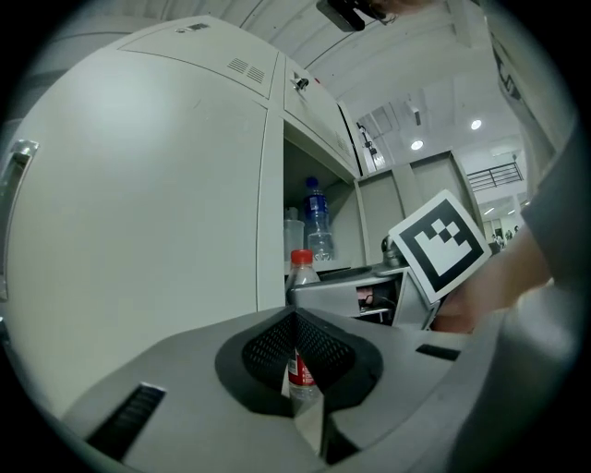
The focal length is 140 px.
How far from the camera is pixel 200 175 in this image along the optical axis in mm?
92

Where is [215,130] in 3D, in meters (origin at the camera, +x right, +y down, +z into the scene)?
(-0.077, -0.102, 0.103)

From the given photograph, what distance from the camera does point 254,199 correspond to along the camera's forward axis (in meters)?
0.124

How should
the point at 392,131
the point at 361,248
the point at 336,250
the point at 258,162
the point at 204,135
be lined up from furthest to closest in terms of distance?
1. the point at 392,131
2. the point at 336,250
3. the point at 361,248
4. the point at 258,162
5. the point at 204,135

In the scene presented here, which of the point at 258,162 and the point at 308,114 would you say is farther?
the point at 308,114

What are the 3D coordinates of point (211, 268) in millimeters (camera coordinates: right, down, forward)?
(-60, 22, 89)

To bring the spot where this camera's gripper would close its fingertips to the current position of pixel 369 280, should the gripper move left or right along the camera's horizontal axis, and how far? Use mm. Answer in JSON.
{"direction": "right", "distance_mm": 53}

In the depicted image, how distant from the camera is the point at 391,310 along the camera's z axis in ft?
0.333

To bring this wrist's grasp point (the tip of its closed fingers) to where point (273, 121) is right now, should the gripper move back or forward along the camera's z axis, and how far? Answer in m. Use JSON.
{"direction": "forward", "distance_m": 0.052}

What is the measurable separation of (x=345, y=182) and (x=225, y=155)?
35.4 cm

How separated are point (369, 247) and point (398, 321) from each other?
0.811ft

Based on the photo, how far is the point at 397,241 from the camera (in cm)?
9.0

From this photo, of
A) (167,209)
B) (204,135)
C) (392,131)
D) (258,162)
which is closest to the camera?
(167,209)

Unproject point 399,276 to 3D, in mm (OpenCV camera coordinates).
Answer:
(80, 31, 92)

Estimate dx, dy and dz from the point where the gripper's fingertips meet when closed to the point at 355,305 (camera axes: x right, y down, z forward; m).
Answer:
(0.044, 0.007, 0.000)

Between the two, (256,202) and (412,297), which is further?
(256,202)

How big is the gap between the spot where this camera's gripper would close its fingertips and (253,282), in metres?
0.047

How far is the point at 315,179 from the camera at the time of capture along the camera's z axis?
37.4cm

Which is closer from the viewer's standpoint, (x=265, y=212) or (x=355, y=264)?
(x=265, y=212)

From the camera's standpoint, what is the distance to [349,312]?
0.113 m

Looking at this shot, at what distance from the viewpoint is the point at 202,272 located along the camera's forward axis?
0.277 feet

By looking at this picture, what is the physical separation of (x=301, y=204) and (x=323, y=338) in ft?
1.496

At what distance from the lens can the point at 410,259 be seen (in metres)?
0.082

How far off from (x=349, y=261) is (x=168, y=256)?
0.353 metres

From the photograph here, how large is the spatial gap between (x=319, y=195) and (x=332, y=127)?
0.202 metres

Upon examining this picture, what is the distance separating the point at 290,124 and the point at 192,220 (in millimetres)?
209

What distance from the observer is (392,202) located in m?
0.278
